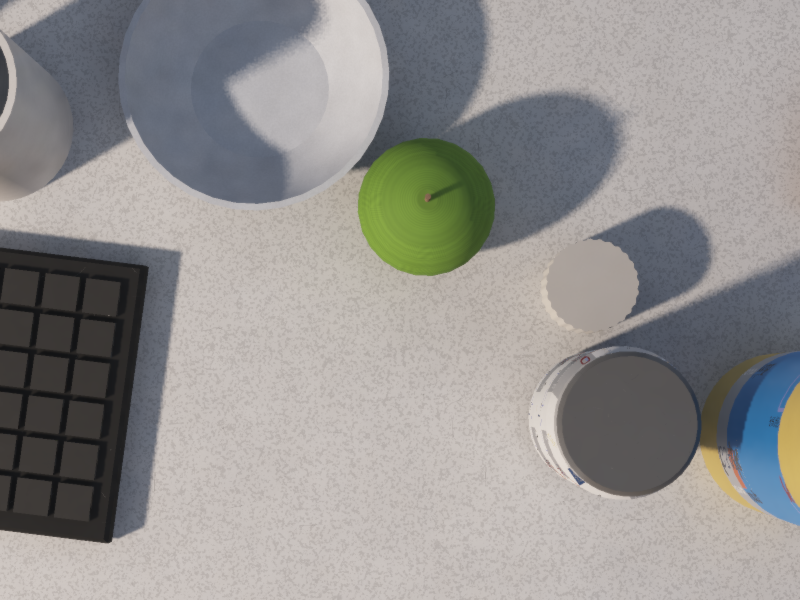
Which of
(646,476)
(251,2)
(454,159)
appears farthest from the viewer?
(251,2)

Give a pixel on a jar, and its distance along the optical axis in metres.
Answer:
(616, 421), 0.615 metres

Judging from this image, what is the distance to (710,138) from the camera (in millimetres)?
733

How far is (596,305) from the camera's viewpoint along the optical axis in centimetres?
70.1

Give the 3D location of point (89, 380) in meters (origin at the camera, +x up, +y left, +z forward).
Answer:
(-0.037, 0.143, 0.709)

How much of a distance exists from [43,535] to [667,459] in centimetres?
29.2

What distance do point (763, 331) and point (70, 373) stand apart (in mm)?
326

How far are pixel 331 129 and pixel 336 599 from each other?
221mm

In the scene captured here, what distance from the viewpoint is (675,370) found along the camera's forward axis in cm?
61.7

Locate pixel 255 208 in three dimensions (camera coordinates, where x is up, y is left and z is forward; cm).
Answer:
(4.1, 6.5, 69.5)

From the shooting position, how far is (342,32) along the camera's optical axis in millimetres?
720

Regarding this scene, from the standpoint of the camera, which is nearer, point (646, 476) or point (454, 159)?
point (646, 476)

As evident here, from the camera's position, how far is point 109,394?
71.1 centimetres

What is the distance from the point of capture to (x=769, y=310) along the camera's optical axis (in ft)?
2.388

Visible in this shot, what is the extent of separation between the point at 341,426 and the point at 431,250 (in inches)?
4.04

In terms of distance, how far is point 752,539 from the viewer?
0.722m

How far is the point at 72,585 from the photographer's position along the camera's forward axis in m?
0.720

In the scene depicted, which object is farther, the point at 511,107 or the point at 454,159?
the point at 511,107
